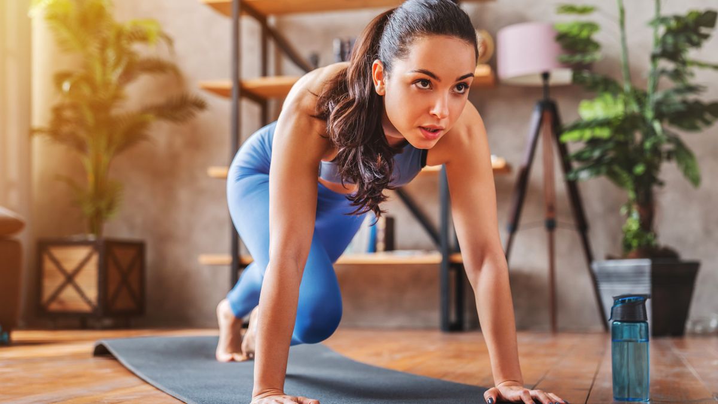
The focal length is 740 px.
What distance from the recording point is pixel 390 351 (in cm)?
255

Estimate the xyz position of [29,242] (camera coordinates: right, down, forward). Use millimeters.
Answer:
(-1801, 219, 4043)

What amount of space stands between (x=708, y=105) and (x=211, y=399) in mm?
2550

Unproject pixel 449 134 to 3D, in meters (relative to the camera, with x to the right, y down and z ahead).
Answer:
(0.17, -0.13, 1.42)

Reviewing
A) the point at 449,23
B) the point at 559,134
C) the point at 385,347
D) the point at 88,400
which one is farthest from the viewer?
the point at 559,134

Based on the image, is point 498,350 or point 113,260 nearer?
point 498,350

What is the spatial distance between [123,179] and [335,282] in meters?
2.94

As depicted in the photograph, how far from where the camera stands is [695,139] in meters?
3.57

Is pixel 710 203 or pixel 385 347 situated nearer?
pixel 385 347

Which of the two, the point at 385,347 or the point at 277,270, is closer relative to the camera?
the point at 277,270

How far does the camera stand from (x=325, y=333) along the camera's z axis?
1551 mm

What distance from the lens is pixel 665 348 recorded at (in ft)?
8.57

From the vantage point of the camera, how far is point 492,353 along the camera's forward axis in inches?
53.7

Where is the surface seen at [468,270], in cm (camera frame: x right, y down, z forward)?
(21, 13, 143)

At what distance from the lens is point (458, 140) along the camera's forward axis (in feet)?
4.67

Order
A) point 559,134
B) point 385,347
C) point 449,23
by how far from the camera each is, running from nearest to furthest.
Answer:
point 449,23
point 385,347
point 559,134

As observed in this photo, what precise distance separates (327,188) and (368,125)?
398 millimetres

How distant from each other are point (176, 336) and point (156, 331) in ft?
3.33

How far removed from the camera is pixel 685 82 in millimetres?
3172

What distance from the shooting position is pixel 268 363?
122cm

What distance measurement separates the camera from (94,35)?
12.9 feet

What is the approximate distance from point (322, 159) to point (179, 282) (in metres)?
2.89

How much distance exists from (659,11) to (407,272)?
1714mm
